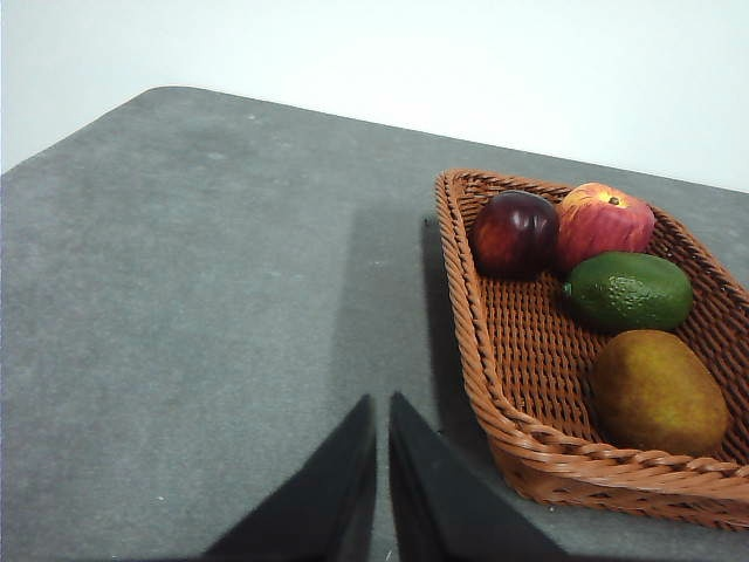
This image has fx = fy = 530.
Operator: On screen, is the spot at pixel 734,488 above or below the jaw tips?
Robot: Below
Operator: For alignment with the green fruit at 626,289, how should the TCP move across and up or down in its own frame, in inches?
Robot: Right: 6.0in, down: 2.0in
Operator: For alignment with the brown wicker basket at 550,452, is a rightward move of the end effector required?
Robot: Yes
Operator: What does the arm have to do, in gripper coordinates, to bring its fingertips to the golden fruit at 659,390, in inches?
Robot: Right: 5.1in, down: 2.6in, forward: 4.4in
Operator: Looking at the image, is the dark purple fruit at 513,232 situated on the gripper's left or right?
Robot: Right
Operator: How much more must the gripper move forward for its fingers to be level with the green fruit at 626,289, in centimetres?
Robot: 20.7cm
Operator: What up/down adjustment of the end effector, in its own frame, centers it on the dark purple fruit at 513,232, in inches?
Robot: Down: 1.0in
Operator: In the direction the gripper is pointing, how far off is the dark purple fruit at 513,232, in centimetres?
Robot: 25.1cm
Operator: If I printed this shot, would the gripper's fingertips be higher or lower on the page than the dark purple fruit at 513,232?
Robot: Lower
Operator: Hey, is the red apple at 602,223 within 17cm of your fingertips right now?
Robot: No
